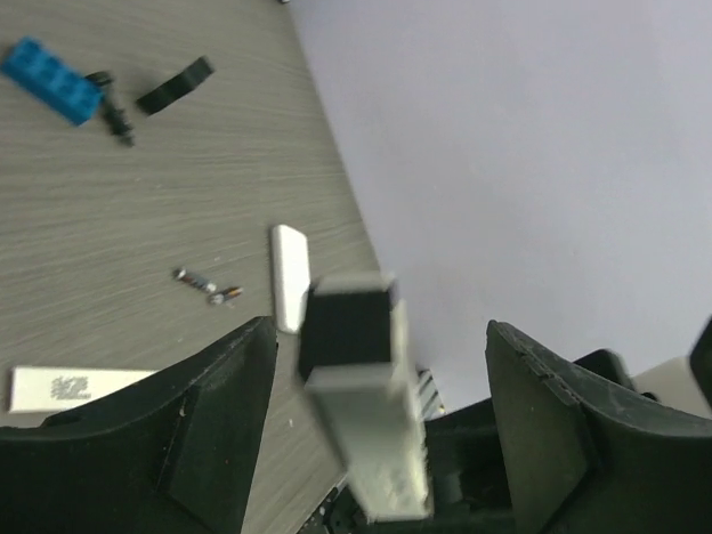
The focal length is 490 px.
Operator: What is the distance between the camera and the spot at (x=550, y=229) (centimeters)? Answer in JSON.
Robot: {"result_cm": 76.0}
Operator: What is the distance between the camera and the spot at (x=308, y=168) (centimeters)? Answer in JSON.
Robot: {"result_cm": 74.8}
Operator: What is the distance between the camera and the spot at (x=261, y=178) (centimeters)? Answer in JSON.
Robot: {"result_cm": 63.6}
